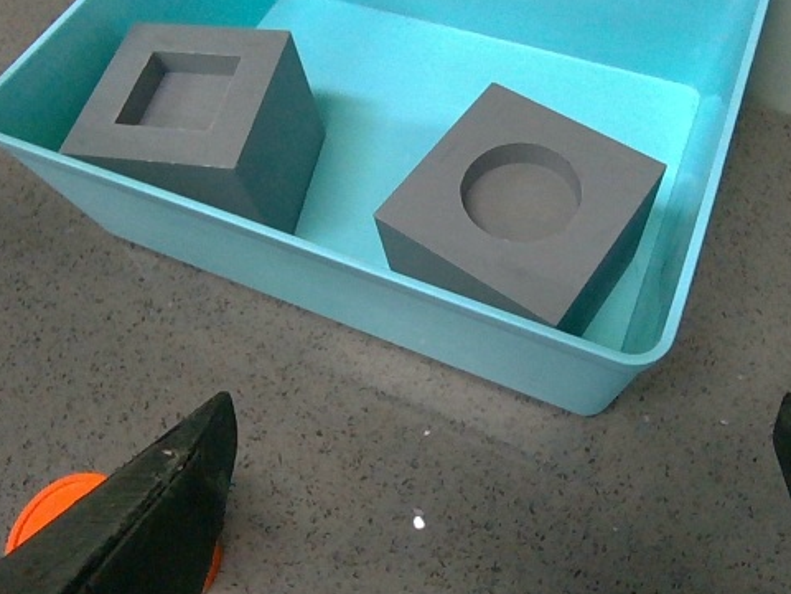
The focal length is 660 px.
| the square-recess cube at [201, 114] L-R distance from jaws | 13 cm left |
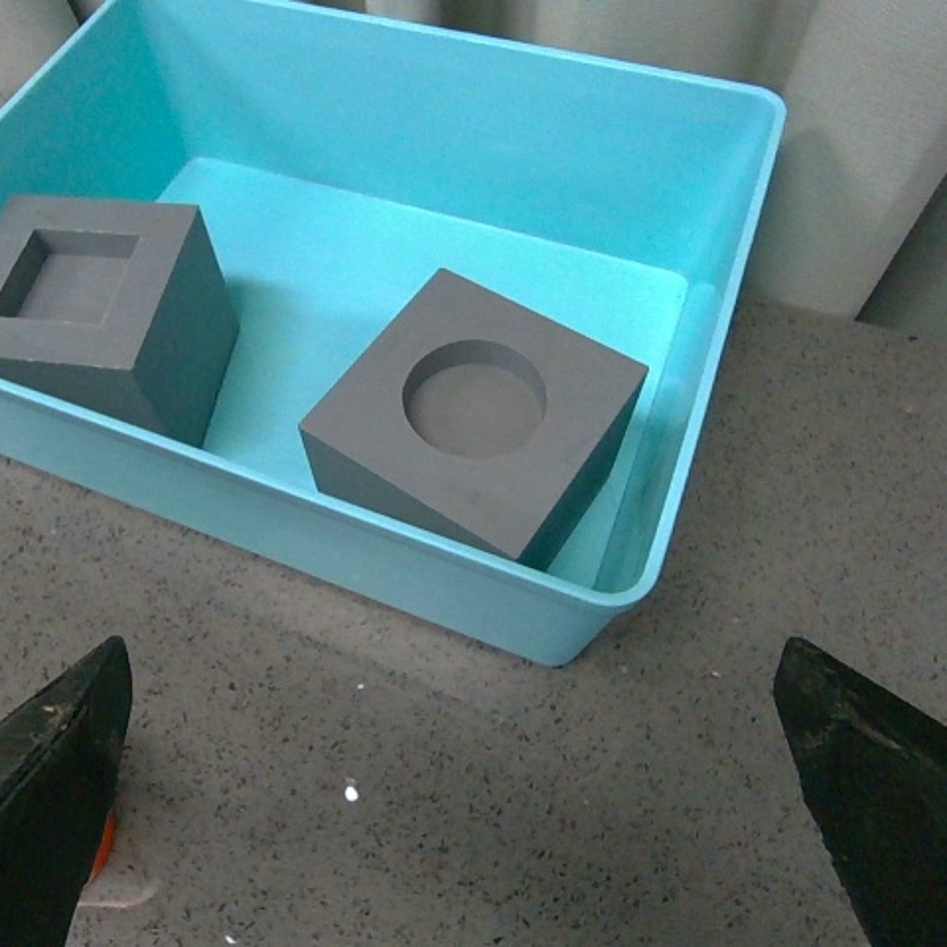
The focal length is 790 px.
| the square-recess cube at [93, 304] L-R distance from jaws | 13 cm left |
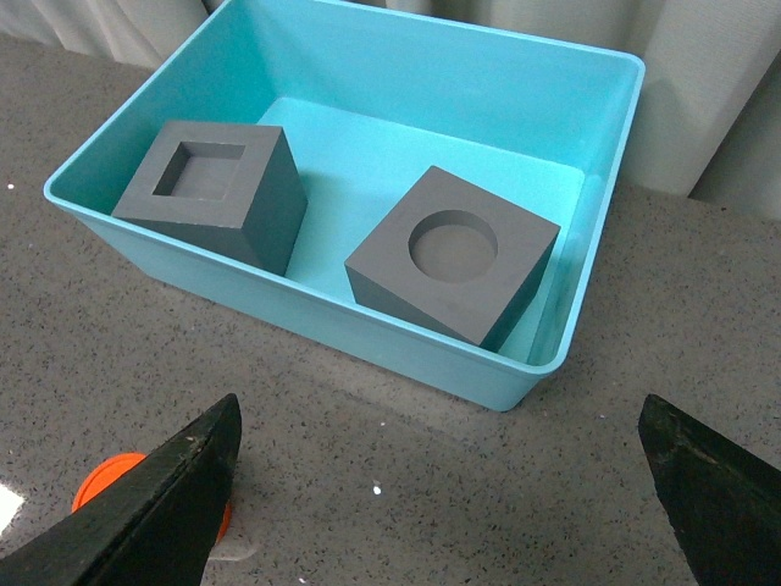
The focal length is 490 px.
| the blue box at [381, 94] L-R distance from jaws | 2 cm left |
